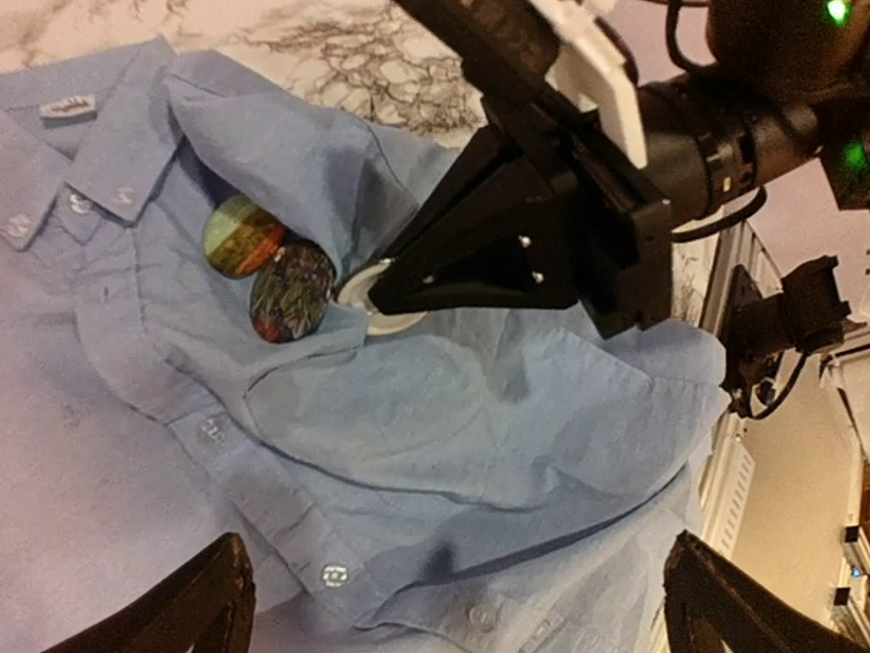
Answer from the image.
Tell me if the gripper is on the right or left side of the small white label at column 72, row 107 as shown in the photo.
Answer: right
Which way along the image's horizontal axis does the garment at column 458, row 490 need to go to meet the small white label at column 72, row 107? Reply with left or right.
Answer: left
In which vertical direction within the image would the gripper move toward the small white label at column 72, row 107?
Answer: up
